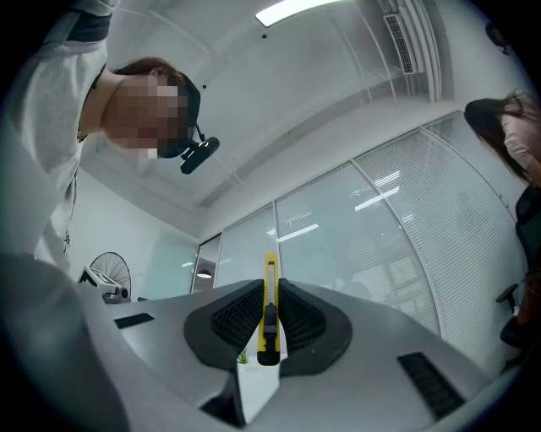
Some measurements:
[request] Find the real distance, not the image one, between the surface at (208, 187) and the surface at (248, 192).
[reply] Somewhere around 104.8 centimetres.
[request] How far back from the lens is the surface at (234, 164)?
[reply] I'd say 228.1 centimetres.
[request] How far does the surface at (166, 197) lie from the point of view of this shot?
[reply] Somewhere near 233.5 centimetres.
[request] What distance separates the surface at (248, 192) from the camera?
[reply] I'd estimate 222.6 centimetres.
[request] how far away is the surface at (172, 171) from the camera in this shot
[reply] About 226.9 centimetres from the camera.
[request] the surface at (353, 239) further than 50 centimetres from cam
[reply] Yes.
